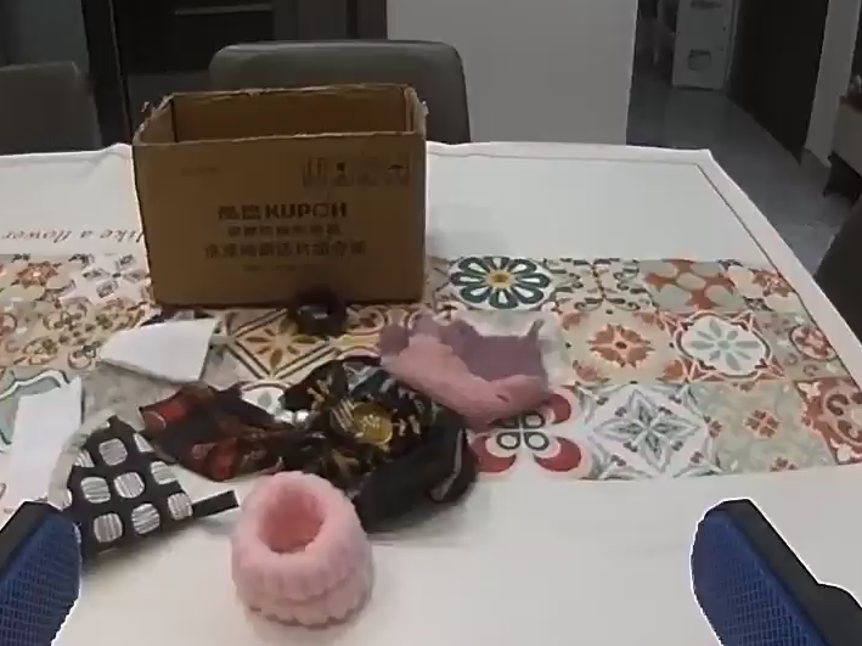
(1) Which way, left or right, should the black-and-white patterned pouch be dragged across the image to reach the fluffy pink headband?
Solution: Right.
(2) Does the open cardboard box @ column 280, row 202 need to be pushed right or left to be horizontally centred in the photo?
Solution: Right.
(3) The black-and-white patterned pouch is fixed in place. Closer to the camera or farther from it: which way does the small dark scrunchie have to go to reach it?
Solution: Closer.
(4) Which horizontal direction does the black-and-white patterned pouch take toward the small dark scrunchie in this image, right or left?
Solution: Right.
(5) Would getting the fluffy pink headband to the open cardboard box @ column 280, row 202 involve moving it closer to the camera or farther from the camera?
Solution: Farther.
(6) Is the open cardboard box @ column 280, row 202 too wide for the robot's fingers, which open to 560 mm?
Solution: No.
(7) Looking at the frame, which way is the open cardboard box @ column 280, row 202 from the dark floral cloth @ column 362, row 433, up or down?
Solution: Up.
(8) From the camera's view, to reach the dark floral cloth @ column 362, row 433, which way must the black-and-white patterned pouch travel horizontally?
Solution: Right.
